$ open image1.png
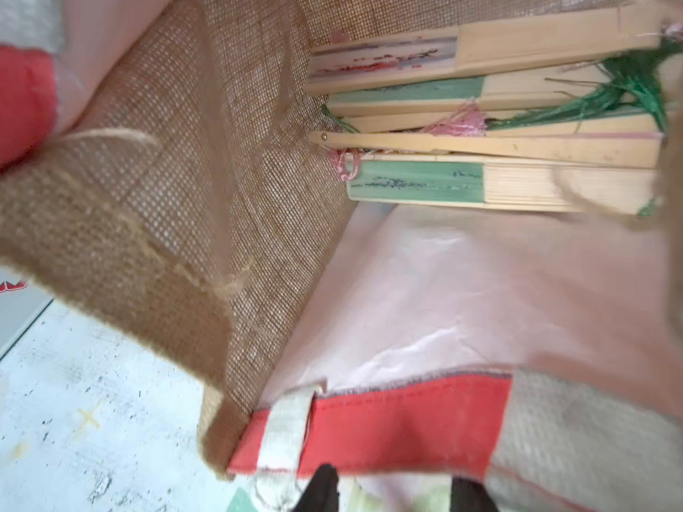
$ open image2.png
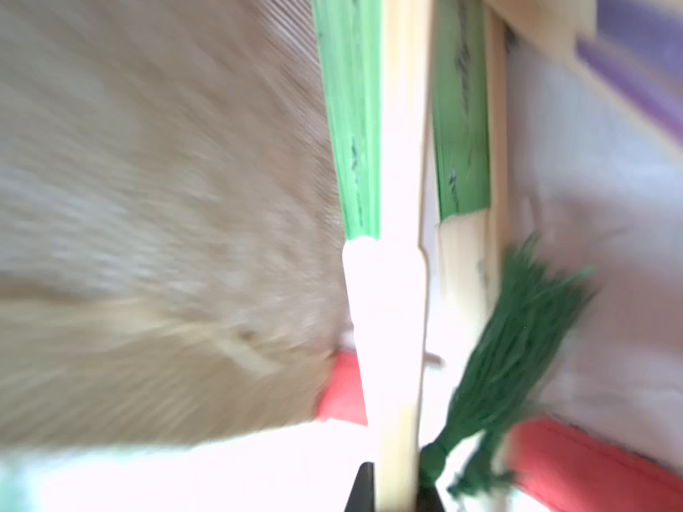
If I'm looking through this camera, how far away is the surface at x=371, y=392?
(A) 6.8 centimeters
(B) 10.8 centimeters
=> A
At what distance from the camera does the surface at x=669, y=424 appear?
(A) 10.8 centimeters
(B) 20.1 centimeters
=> A
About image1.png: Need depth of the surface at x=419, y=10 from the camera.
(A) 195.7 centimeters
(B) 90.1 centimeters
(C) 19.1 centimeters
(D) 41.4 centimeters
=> C
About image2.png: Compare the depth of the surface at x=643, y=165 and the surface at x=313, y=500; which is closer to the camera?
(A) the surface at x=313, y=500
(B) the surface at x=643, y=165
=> B
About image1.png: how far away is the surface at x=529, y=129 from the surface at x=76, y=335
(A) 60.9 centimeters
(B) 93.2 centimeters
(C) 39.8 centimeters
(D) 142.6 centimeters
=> C
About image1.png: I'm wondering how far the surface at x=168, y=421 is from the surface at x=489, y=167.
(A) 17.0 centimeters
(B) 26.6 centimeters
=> B
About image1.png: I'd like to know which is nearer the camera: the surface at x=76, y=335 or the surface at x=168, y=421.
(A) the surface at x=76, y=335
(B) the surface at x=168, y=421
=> B
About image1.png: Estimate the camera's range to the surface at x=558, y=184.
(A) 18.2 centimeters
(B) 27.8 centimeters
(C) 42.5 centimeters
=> A
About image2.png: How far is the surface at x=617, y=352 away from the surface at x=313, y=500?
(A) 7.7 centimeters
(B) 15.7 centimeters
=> B
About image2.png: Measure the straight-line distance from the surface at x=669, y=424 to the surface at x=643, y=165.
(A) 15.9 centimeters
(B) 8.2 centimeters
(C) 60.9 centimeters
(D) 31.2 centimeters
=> B
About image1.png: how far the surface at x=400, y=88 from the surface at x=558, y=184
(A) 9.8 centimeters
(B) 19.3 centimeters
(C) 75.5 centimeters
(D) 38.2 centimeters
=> A
